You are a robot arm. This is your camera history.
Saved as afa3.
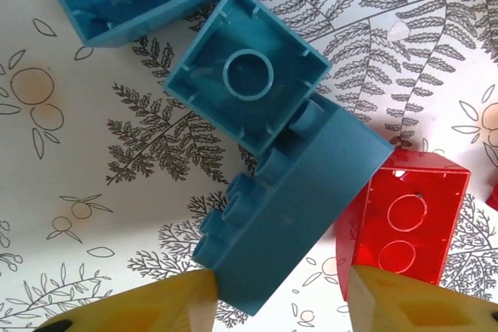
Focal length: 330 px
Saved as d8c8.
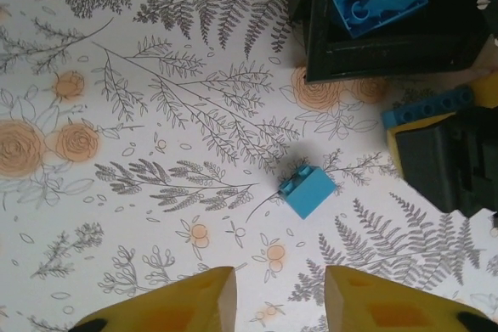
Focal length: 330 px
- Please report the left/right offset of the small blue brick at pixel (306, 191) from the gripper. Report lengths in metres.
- 0.02 m right
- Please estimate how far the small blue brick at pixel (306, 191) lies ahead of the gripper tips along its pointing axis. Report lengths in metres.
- 0.12 m
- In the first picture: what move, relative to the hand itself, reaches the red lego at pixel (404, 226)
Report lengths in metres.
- 0.04 m right, then 0.01 m up, then 0.01 m forward
